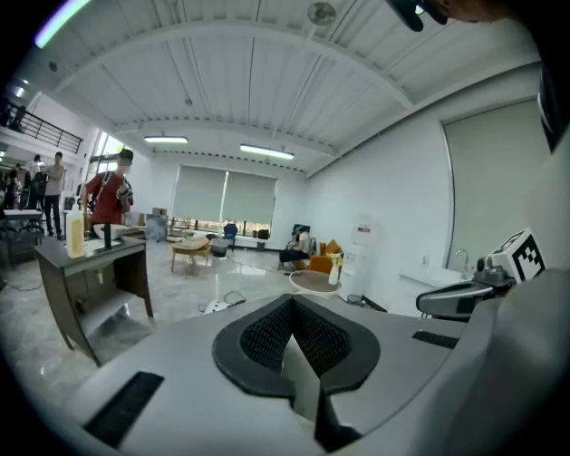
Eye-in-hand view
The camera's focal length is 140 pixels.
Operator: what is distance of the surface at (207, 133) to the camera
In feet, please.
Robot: From the viewpoint of this photo, the surface at (207, 133) is 8.6 feet away.
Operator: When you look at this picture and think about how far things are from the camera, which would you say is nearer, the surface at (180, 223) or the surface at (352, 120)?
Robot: Of the surface at (180, 223) and the surface at (352, 120), nearest the camera position is the surface at (352, 120).
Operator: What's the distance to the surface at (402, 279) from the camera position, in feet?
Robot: Looking through the camera, the surface at (402, 279) is about 3.0 feet away.
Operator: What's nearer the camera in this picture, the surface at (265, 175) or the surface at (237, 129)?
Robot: Checking the surface at (265, 175) against the surface at (237, 129), the one with less depth is the surface at (237, 129).
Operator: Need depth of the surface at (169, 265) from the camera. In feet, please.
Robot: In camera coordinates, the surface at (169, 265) has a depth of 6.7 feet.
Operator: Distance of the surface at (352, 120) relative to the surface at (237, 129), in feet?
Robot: The distance from the surface at (237, 129) to the surface at (352, 120) is 6.9 feet.
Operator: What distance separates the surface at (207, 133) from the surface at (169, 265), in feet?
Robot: The distance of the surface at (207, 133) from the surface at (169, 265) is about 9.7 feet.
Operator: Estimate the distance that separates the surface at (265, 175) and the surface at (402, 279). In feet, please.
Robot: The Euclidean distance from the surface at (265, 175) to the surface at (402, 279) measures 14.3 feet.
